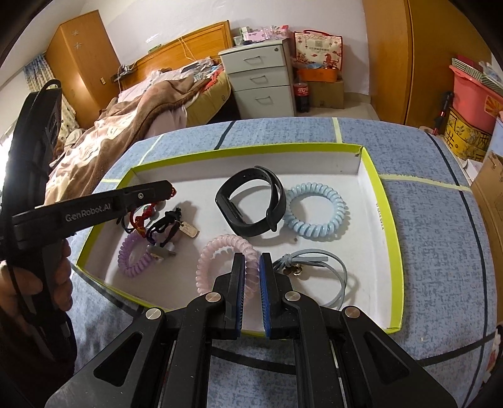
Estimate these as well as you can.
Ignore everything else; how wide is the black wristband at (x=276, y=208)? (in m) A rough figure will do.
0.05 meters.
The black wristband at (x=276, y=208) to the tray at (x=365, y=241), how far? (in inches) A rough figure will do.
3 inches.
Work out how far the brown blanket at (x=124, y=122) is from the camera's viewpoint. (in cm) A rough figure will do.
85 centimeters.
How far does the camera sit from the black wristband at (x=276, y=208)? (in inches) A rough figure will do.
5 inches.
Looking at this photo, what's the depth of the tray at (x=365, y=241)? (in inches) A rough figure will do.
5 inches.
